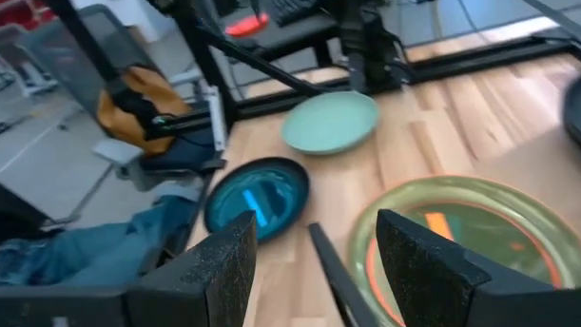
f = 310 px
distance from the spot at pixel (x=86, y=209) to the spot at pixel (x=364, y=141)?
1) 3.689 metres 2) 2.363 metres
2
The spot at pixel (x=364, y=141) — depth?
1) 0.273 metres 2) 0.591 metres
2
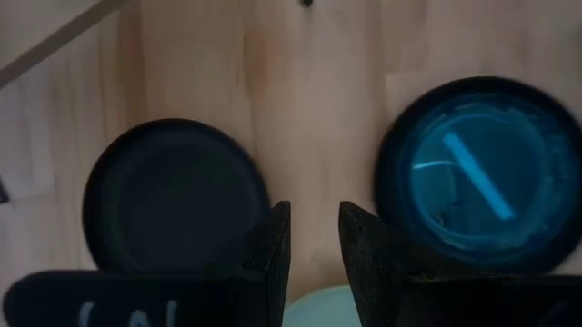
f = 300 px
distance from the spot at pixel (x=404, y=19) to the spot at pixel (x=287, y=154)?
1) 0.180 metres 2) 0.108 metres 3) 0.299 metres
1
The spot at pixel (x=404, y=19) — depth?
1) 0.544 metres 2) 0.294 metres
2
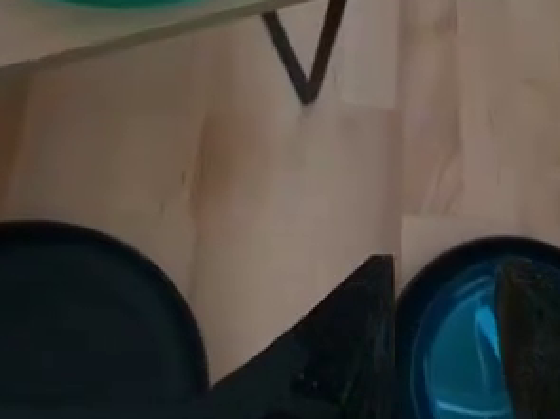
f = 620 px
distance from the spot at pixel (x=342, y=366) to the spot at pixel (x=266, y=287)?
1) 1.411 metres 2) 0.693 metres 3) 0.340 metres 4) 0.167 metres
3
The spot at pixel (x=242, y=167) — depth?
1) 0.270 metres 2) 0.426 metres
2
